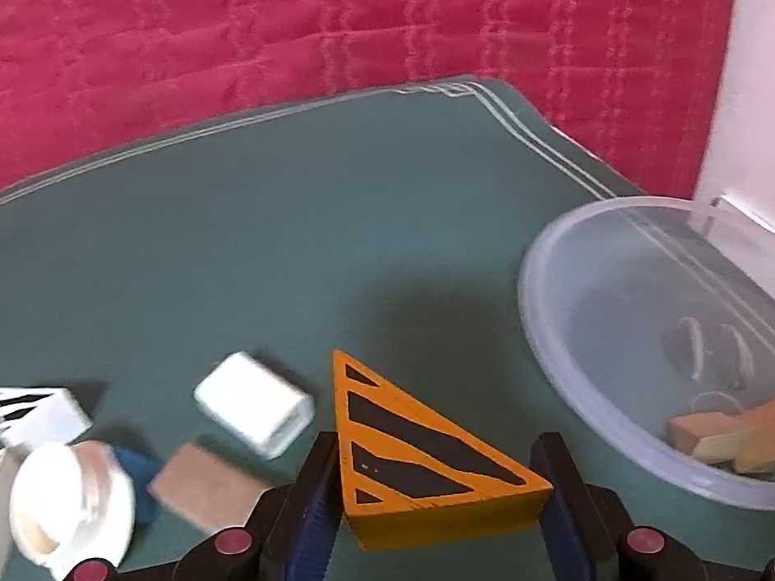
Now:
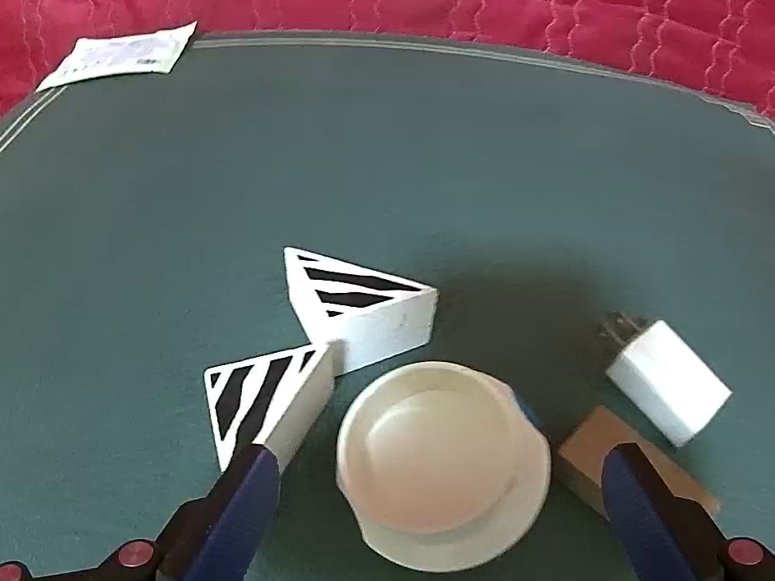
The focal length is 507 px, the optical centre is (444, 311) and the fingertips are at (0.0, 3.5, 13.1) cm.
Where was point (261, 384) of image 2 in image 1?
out of view
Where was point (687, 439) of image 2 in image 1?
[266, 449]
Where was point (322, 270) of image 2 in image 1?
[5, 399]
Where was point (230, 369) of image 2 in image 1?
out of view
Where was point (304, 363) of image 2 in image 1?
out of view
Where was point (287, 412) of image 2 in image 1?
out of view
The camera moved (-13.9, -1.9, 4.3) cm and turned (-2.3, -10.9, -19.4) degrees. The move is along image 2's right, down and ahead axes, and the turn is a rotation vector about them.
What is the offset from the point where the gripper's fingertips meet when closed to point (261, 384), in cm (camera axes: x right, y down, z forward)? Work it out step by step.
Match in image 1: out of view, so can't triangulate
Estimated depth ≈ 14.0 cm
Right of the camera ≈ -5.3 cm
Down from the camera ≈ 2.1 cm
Offset = (right, down, depth) − fingertips = (-5.3, 2.1, 14.0) − (0.0, 3.5, 13.1) = (-5.3, -1.4, 0.9) cm
Would the fingertips close on that exact spot? no
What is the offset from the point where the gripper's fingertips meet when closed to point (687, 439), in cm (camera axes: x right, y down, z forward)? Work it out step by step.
Match in image 1: (266, 449)
Lens distortion: too large to triangulate
Estimated depth ≈ 16.9 cm
Right of the camera ≈ 9.1 cm
Down from the camera ≈ 4.8 cm
Offset = (right, down, depth) − fingertips = (9.1, 4.8, 16.9) − (0.0, 3.5, 13.1) = (9.1, 1.3, 3.8) cm
Would the fingertips close on that exact spot? no
